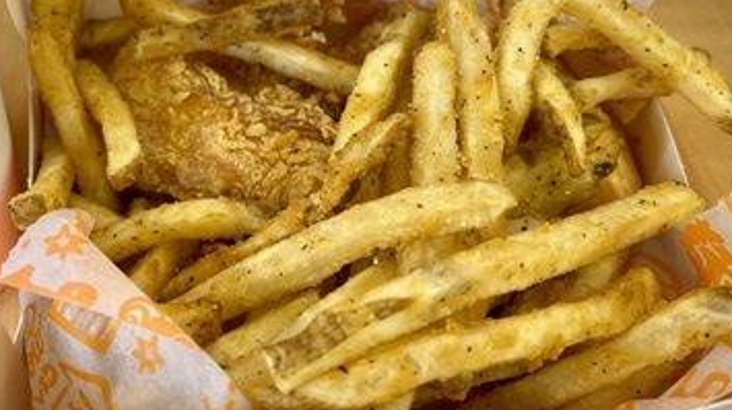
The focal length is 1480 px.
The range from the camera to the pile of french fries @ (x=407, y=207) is 0.32 m.
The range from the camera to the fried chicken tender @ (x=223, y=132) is 0.38 m.
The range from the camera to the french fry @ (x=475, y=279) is 0.31 m.
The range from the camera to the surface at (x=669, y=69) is 0.37 m.
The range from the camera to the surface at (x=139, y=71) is 0.39 m.
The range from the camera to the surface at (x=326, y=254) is 0.33 m.
